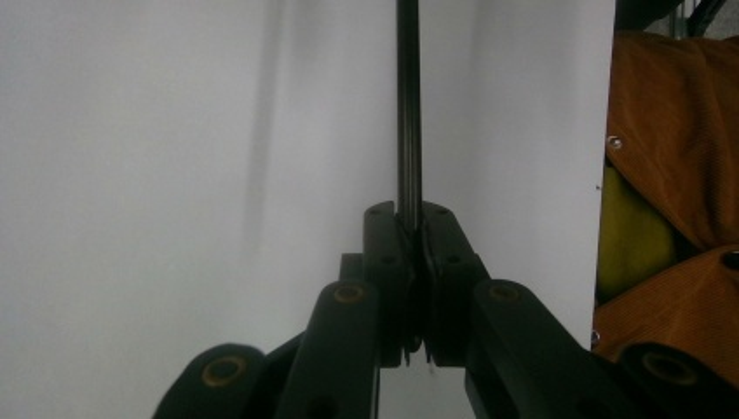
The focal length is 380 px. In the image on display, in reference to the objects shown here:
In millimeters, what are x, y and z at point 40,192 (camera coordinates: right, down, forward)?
(-115, -6, 131)

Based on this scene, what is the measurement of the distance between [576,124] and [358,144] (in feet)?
0.35

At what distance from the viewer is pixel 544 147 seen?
174 millimetres

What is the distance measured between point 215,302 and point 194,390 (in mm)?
94

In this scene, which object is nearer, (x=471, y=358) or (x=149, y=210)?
(x=471, y=358)

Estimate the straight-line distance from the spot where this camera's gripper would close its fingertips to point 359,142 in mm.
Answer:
58

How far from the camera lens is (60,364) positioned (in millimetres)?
127

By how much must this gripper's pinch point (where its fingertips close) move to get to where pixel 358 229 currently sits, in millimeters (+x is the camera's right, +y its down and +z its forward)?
(-15, 2, 41)

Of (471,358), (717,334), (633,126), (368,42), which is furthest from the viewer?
(633,126)

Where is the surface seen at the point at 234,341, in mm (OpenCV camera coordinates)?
(-50, 49, 139)

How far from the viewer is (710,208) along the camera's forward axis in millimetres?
229

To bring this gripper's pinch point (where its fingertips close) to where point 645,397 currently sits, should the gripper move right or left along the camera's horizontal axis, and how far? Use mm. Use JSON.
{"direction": "right", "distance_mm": 27}

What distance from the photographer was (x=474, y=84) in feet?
0.56

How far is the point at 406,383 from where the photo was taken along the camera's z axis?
150 mm

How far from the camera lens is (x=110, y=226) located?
5.30 inches

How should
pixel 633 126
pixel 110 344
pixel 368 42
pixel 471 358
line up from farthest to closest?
pixel 633 126 > pixel 368 42 > pixel 110 344 > pixel 471 358

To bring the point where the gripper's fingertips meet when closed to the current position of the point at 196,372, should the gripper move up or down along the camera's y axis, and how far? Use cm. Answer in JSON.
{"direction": "down", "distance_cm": 1.7}

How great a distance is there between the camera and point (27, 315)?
127 mm

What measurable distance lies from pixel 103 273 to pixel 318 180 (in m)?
0.08

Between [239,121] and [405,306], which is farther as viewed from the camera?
[239,121]

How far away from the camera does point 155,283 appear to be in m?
0.14

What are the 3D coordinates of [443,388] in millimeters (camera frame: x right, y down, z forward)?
(30, 73, 153)

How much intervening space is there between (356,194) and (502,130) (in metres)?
0.07

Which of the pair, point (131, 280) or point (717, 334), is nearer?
point (131, 280)

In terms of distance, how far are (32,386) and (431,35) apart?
201 mm

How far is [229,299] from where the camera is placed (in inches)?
5.53

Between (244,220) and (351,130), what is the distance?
0.06 m
